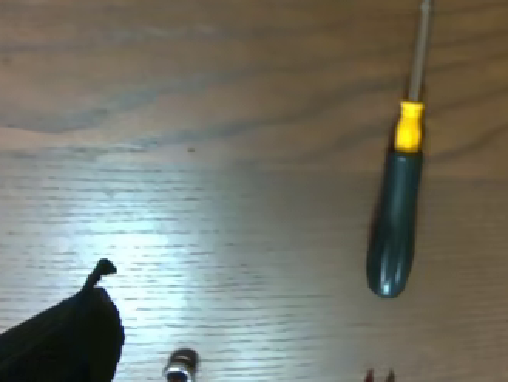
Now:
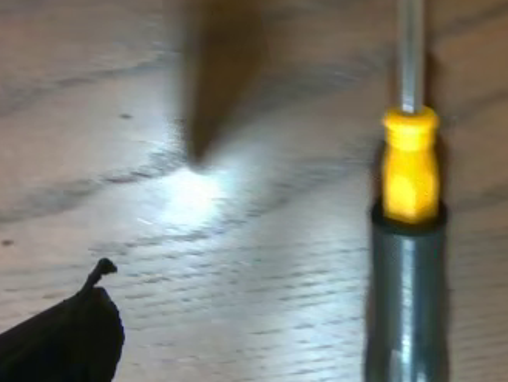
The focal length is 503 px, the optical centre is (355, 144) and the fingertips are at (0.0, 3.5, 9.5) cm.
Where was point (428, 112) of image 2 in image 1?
[420, 102]
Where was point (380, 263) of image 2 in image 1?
[390, 173]
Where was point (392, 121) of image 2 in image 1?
[405, 103]
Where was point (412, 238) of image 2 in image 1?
[408, 158]
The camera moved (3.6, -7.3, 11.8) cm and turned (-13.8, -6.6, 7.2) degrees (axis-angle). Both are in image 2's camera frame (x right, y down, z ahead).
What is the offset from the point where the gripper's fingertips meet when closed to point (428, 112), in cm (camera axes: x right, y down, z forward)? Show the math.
Match in image 1: (420, 102)
Lens distortion: small
Without the rotation = (420, 102) rotated by (13.8, 6.6, -7.2) degrees = (471, -40)
Shift in y = -40 - 112 = -152 px
Pixels from centre = -40 - 144 = -184 px
Depth = (focal length * move down - pixels from centre * move ahead) / shift = (503 * (-7.3) - (-184) * 11.8) / (-152) = (-3671.9 - (-2171.2)) / (-152) = -1500.7 / (-152) = 9.9 cm
Right of the camera = (x - centre x) * depth / focal length = (428 - 355) * 9.9 / 503 = 1.4 cm
Down from the camera = (y - centre y) * depth / focal length = (112 - 144) * 9.9 / 503 = -0.6 cm
Offset = (right, down, depth) - fingertips = (1.4, -0.6, 9.9) - (0.0, 3.5, 9.5) = (1.4, -4.1, 0.4) cm
Would closing now pinch that exact spot? no
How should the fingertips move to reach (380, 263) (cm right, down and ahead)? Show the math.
Match in image 1: (390, 173)
Lens distortion: small
Without the rotation = (390, 173) rotated by (13.8, 6.6, -7.2) degrees = (446, 42)
Shift in y = 42 - 263 = -221 px
Pixels from centre = 42 - 144 = -102 px
Depth = (focal length * move down - pixels from centre * move ahead) / shift = (503 * (-7.3) - (-102) * 11.8) / (-221) = (-3671.9 - (-1203.6)) / (-221) = -2468.3 / (-221) = 11.2 cm
Right of the camera = (x - centre x) * depth / focal length = (380 - 355) * 11.2 / 503 = 0.6 cm
Down from the camera = (y - centre y) * depth / focal length = (263 - 144) * 11.2 / 503 = 2.6 cm
Offset = (right, down, depth) - fingertips = (0.6, 2.6, 11.2) - (0.0, 3.5, 9.5) = (0.6, -0.9, 1.7) cm
Would closing now pinch that exact spot? no
